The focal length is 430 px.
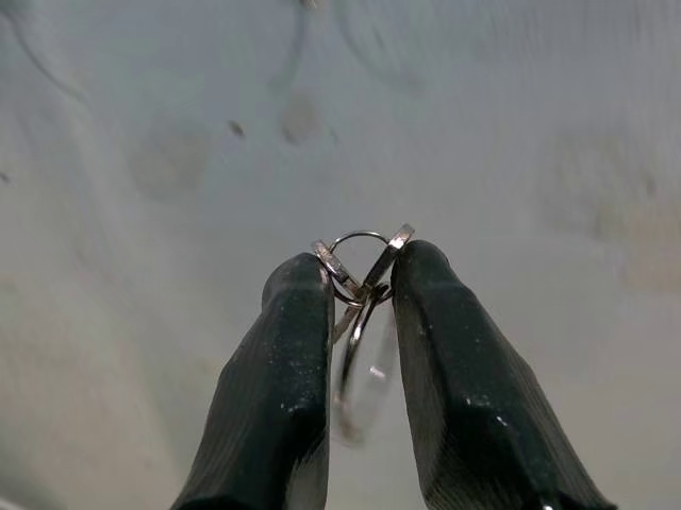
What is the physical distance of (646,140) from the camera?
180mm

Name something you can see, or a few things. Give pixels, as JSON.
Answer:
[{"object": "key rings", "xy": [360, 267]}]

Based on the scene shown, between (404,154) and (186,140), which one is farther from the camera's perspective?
(186,140)

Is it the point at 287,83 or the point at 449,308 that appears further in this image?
the point at 287,83

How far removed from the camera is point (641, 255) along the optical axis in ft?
0.660

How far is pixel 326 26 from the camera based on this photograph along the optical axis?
211 millimetres

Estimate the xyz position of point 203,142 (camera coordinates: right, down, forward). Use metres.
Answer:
(-0.086, -0.065, 0.269)

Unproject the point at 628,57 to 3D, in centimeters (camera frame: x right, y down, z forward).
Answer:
(11.5, -7.5, 17.1)

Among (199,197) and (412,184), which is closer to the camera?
(412,184)

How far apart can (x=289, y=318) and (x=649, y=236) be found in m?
0.196

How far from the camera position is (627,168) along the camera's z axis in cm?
18.8

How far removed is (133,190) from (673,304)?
1.092 ft

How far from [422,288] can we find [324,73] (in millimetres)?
174

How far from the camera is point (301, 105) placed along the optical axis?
0.768ft

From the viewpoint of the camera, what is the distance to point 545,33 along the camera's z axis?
0.178 metres

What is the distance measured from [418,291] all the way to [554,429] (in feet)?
0.099

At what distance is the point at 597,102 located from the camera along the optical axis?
0.593 ft

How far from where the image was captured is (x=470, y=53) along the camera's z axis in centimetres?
19.2
